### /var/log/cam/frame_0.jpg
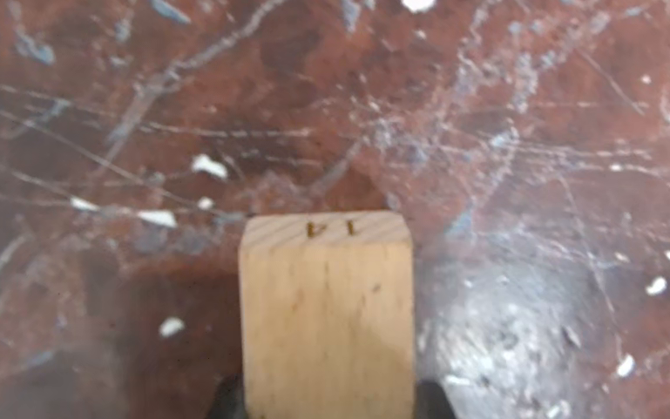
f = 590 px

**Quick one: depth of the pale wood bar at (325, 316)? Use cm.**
8.8cm

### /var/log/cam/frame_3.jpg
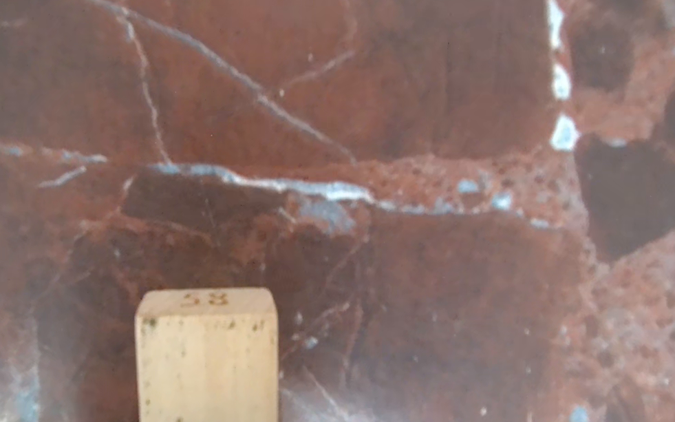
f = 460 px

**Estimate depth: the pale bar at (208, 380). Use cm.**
7.8cm

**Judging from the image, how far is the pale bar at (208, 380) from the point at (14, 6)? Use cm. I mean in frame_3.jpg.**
7.2cm

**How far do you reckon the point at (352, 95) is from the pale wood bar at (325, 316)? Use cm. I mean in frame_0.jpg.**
3.2cm

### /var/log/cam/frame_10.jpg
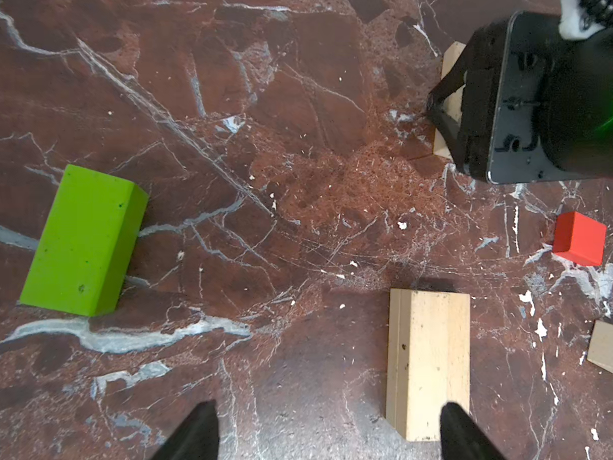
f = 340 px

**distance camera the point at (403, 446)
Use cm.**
20.6cm

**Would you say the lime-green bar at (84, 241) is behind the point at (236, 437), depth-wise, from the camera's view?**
no

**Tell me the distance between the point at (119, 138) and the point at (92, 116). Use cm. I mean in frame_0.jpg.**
0.5cm

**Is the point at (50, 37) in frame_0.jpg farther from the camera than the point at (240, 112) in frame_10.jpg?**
no

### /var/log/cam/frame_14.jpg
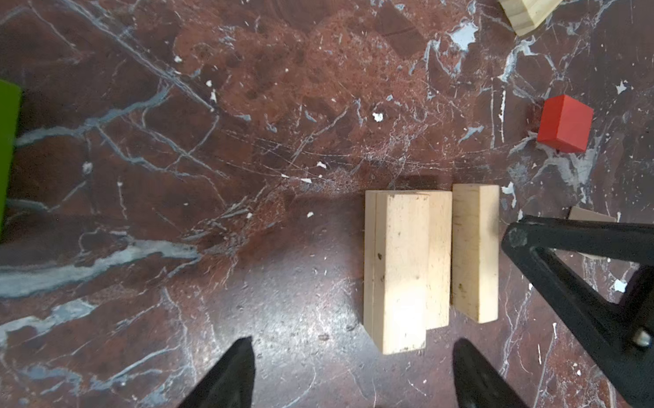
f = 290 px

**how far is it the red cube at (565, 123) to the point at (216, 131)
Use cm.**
21.8cm

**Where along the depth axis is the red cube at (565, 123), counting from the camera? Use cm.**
18.2cm

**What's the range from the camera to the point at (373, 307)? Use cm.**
16.0cm

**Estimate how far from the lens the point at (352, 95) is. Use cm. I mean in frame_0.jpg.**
9.5cm

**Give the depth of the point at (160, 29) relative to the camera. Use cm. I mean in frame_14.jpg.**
13.9cm

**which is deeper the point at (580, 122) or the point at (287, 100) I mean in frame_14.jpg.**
the point at (580, 122)

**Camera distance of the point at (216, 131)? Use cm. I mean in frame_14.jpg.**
14.8cm

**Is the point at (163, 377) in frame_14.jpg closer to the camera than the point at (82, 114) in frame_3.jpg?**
no

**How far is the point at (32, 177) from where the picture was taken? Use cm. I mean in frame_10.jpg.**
19.1cm

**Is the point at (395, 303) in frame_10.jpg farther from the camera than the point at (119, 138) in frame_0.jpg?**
yes

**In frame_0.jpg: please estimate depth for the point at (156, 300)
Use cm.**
10.1cm

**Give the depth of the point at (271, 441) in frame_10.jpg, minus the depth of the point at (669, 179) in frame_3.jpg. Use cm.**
7.8cm

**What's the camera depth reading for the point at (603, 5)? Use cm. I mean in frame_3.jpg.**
10.6cm

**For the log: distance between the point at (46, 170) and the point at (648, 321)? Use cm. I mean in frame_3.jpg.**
13.0cm

